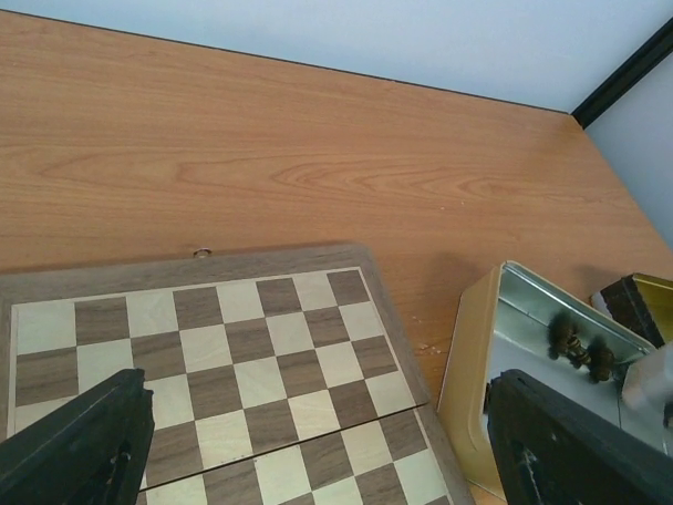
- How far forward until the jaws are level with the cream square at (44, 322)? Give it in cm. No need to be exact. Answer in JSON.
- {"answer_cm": 14}
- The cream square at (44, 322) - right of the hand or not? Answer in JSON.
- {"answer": false}
